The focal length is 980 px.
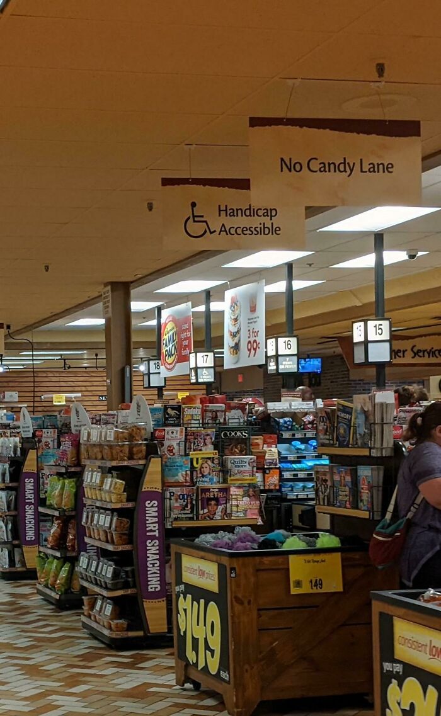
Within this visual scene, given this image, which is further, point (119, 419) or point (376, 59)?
point (119, 419)

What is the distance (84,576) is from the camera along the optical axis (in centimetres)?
768

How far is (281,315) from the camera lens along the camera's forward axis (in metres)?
17.7

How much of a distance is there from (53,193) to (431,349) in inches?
443

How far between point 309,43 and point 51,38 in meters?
1.17

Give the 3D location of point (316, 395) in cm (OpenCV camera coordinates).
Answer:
(230, 91, 2345)

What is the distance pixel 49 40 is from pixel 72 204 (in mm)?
3281

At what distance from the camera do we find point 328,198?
16.5 feet

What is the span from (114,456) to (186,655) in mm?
1867

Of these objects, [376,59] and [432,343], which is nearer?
[376,59]

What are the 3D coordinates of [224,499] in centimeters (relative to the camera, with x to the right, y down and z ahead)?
(3, 107, 738)

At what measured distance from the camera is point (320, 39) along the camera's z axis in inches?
176

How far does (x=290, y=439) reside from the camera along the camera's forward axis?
10398 mm

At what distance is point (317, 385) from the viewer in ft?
76.6

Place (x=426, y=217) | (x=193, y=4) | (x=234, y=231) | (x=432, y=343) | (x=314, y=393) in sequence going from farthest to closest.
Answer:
(x=314, y=393) > (x=432, y=343) > (x=426, y=217) > (x=234, y=231) > (x=193, y=4)

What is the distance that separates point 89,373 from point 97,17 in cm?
2114

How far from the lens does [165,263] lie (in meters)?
10.7

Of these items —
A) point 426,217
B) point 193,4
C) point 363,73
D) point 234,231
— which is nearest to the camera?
point 193,4

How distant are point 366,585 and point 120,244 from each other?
493cm

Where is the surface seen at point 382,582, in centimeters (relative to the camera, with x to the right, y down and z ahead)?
(89, 124, 538)

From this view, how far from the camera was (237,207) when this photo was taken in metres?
6.02

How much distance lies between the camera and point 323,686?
5242 millimetres
